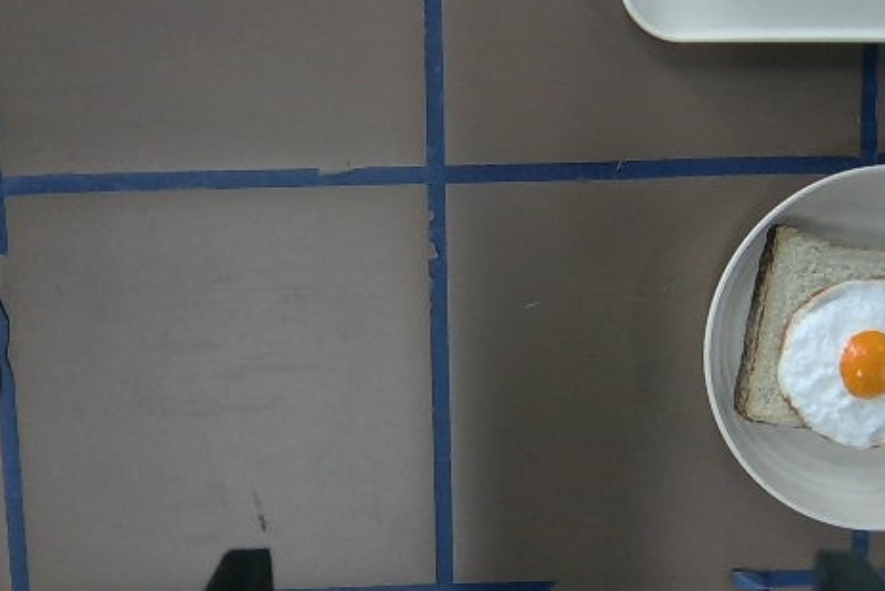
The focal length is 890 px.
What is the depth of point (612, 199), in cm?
49.0
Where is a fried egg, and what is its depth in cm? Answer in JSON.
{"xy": [864, 354], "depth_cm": 46.8}
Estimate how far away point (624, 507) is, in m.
0.506
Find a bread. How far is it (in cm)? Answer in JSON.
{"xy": [799, 264], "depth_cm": 47.4}
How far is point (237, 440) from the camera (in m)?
0.496
